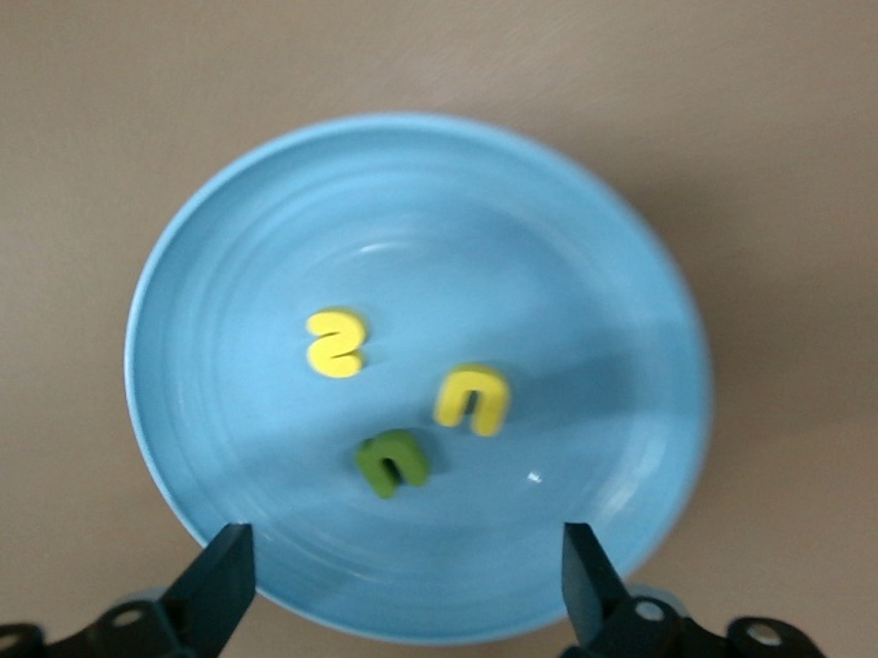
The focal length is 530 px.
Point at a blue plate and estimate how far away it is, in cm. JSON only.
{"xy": [576, 247], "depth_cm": 16.9}
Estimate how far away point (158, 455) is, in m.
0.194
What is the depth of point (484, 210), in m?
0.171
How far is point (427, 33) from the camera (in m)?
0.163
